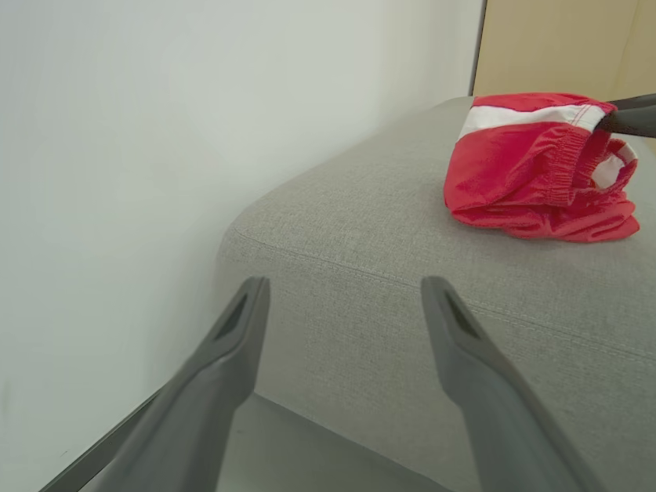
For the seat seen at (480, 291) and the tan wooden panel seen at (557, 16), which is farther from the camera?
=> the tan wooden panel
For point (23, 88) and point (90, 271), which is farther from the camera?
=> point (90, 271)
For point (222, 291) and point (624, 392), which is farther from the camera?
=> point (222, 291)
